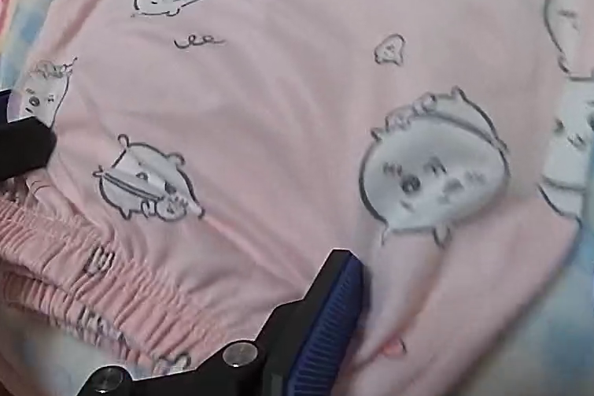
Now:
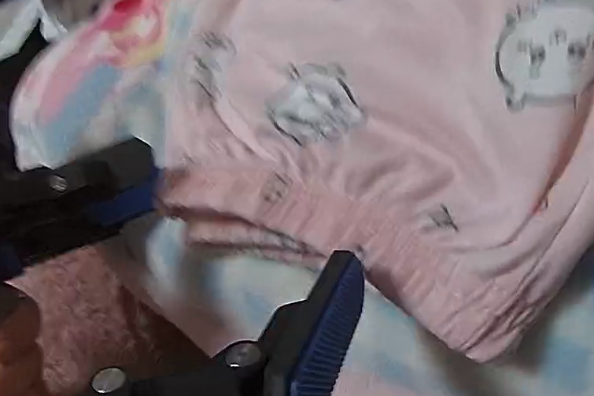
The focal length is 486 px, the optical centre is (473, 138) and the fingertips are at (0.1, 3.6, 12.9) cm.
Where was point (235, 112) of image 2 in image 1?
[60, 166]
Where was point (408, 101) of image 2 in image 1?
[250, 204]
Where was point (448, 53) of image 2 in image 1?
[299, 154]
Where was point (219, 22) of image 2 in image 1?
[59, 36]
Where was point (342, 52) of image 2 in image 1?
[180, 120]
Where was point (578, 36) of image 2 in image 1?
[457, 172]
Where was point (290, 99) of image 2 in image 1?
[120, 164]
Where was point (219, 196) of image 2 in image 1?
[36, 254]
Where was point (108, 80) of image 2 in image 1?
out of view
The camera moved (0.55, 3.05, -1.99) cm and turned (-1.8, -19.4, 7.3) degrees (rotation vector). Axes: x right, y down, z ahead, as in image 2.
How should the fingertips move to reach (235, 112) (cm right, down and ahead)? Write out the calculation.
Same point in image 1: (60, 166)
Lens distortion: too large to triangulate
Estimated depth ≈ 17.8 cm
Right of the camera ≈ -9.5 cm
Down from the camera ≈ -1.0 cm
From the fingertips = (right, down, depth) - fingertips = (-9.5, -1.0, 17.8) - (0.1, 3.6, 12.9) = (-9.6, -4.6, 4.9) cm
Between the fingers? no
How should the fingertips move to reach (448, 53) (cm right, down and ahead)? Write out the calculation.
Same point in image 1: (299, 154)
Lens distortion: small
Corrected for the turn = (299, 154) rotated by (1.8, 19.4, -7.3) degrees = (472, 149)
Disparity in y = 149 - 53 = 96 px
Pixels from centre = 149 - 138 = 11 px
Depth = (focal length × move down - pixels from centre × move ahead) / disparity = (486 × 3.05 - 11 × (-1.99)) / 96 = (1482.3 - (-21.89)) / 96 = 1504.19 / 96 = 15.7 cm
Right of the camera = (x - centre x) × depth / focal length = (448 - 473) × 15.7 / 486 = -0.8 cm
Down from the camera = (y - centre y) × depth / focal length = (53 - 138) × 15.7 / 486 = -2.7 cm
From the fingertips = (right, down, depth) - fingertips = (-0.8, -2.7, 15.7) - (0.1, 3.6, 12.9) = (-0.9, -6.3, 2.8) cm
Between the fingers? no
